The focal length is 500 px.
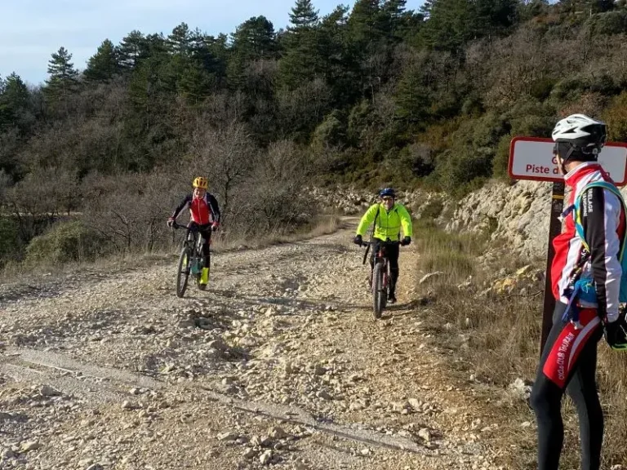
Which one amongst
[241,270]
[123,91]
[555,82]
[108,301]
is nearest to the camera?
[108,301]

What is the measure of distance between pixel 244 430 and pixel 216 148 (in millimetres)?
17133

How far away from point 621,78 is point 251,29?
44851mm

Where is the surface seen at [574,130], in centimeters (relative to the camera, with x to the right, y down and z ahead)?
(136, -55, 258)

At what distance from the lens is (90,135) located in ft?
151

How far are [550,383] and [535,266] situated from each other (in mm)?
5798

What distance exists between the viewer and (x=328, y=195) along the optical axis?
1430 inches

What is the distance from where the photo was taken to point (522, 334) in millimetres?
4824

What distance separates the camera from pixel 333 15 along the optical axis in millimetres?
59906

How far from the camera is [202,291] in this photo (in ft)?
25.7

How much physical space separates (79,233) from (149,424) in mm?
19847

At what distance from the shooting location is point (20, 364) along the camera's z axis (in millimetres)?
4547

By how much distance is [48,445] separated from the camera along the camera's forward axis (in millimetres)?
3201

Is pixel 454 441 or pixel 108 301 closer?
pixel 454 441

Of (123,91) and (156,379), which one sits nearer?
(156,379)

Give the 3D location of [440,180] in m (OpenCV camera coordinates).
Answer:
(6.78, -2.90, 26.55)

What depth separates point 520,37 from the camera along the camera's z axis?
4178 centimetres

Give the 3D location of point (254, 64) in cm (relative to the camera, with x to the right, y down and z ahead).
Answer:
(-636, -1838, 5341)

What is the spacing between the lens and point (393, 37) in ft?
173

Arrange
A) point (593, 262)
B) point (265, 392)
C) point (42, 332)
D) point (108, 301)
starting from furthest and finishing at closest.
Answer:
point (108, 301), point (42, 332), point (265, 392), point (593, 262)

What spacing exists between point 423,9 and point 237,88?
84.6 feet

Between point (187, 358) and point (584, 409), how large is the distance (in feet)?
11.6

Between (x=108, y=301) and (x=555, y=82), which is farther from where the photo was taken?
(x=555, y=82)
